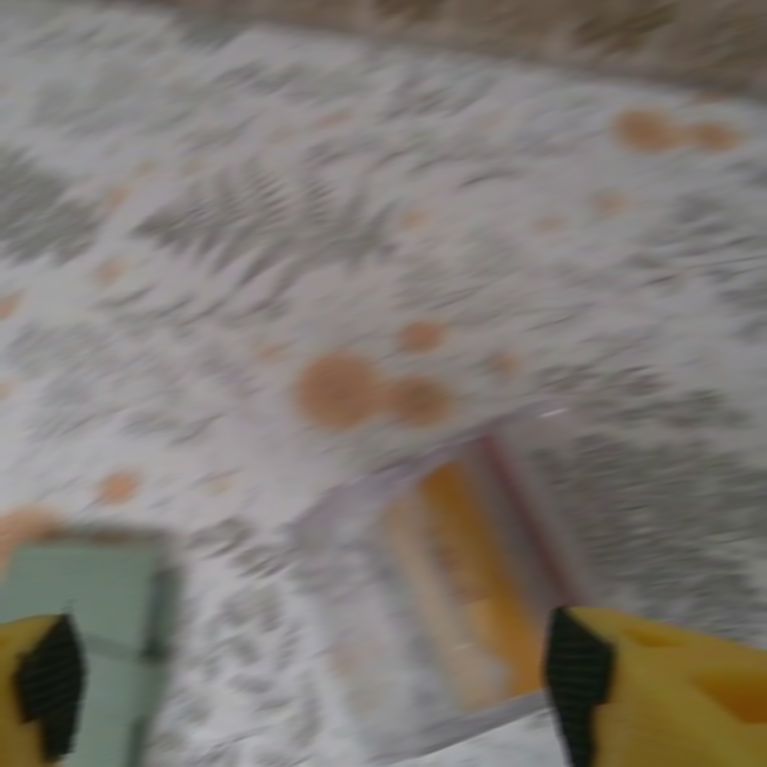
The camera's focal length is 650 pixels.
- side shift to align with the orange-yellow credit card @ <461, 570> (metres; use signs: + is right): +0.06
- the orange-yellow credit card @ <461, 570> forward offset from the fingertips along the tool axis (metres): 0.12
